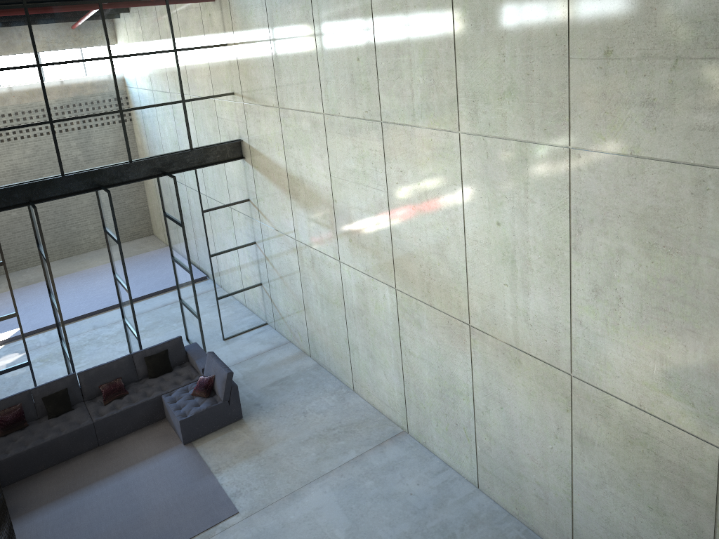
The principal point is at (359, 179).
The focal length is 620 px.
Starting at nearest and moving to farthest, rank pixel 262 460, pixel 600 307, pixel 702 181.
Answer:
pixel 702 181 → pixel 600 307 → pixel 262 460

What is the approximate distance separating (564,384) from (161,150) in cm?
768

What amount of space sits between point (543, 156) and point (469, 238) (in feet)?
4.89

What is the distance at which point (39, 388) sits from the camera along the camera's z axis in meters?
9.41

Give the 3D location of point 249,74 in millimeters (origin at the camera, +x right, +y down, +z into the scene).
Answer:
(-1898, -1811, 10642)

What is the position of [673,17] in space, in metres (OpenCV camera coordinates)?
(2.26, -1.17, 4.45)

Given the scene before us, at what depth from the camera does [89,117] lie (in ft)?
33.0

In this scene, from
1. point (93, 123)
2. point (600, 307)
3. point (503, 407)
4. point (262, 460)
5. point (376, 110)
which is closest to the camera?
point (600, 307)

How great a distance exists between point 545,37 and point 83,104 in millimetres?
7620

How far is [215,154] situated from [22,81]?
3327mm

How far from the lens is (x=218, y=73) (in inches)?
440

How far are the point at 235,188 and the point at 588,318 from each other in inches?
298

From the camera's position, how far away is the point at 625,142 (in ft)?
16.3

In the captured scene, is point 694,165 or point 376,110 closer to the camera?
point 694,165

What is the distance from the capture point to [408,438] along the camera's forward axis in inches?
345

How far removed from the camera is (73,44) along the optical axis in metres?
9.76

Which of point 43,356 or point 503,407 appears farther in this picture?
point 43,356

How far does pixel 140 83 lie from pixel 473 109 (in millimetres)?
6439

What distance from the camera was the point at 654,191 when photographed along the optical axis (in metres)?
4.87

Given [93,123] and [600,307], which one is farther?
[93,123]

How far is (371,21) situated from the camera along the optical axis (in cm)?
743

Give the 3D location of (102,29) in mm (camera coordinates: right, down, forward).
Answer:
(-4159, -2432, 9958)

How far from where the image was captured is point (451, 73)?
6.48 m
